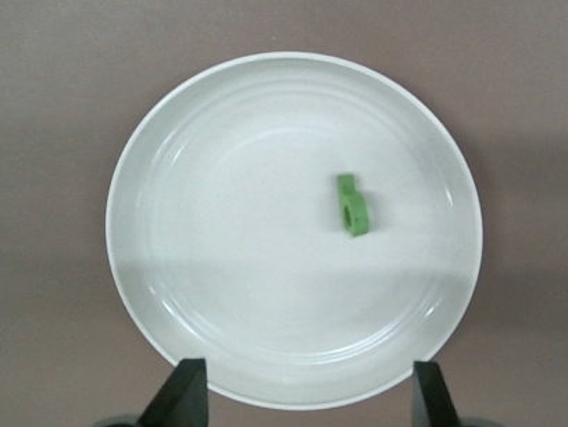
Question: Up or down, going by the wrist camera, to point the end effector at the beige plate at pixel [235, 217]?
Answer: Needs to go up.

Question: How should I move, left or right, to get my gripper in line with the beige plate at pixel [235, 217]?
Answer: The answer is left.

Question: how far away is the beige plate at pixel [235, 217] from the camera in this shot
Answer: It's roughly 30.1 cm from the lens.

